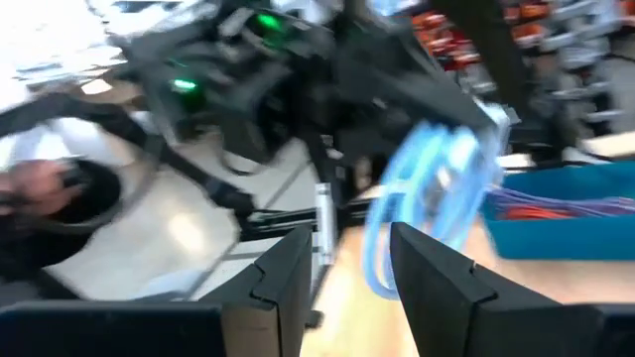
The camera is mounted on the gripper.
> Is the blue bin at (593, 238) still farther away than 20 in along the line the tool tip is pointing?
Nope.
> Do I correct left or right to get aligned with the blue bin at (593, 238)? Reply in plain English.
Right, judging by the image.
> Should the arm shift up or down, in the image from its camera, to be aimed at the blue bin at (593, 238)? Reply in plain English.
Go down.
